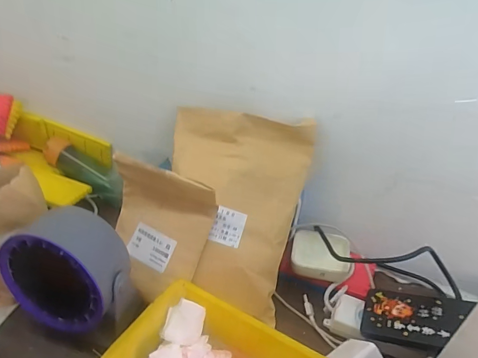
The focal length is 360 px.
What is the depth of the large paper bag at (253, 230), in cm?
53.1
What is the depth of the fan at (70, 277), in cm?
46.5
